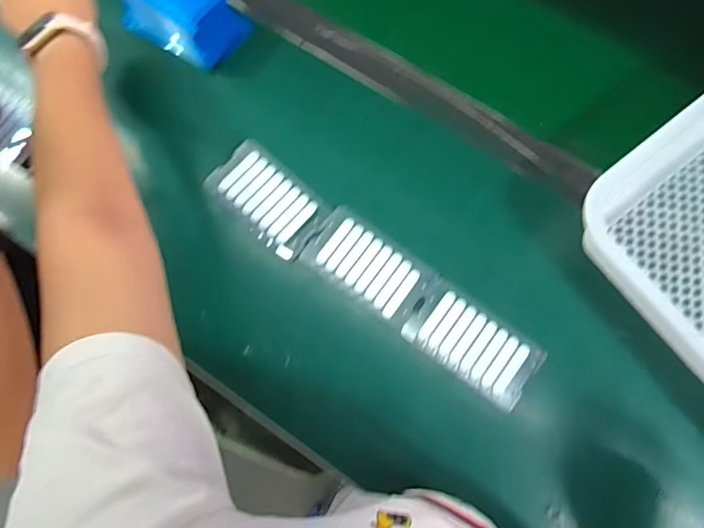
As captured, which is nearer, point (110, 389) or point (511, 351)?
point (110, 389)

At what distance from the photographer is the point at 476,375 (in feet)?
1.371

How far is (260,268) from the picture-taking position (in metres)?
0.456

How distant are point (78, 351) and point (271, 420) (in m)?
0.238

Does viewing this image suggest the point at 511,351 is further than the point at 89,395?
Yes

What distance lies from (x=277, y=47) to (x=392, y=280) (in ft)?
0.981

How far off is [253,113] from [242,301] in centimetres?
21.7

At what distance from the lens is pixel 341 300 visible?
439 millimetres

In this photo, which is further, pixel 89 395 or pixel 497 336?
pixel 497 336

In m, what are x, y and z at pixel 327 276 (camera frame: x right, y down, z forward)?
(-0.024, 0.012, 0.444)

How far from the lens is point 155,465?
0.626ft

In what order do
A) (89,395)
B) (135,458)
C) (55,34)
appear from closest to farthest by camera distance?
(135,458)
(89,395)
(55,34)

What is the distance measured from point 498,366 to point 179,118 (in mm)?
434

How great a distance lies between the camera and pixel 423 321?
43.0cm

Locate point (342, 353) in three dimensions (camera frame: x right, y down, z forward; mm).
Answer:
(-9, 86, 435)

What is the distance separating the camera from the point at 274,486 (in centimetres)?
55.3

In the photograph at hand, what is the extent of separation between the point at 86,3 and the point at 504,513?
616 millimetres

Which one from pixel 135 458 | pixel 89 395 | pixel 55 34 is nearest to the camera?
pixel 135 458

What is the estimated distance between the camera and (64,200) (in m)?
0.295

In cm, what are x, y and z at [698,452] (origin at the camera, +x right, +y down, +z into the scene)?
(32.4, 17.6, 41.0)

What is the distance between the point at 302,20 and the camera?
0.520m

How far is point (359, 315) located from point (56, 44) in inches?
13.69

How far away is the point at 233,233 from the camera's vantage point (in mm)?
464
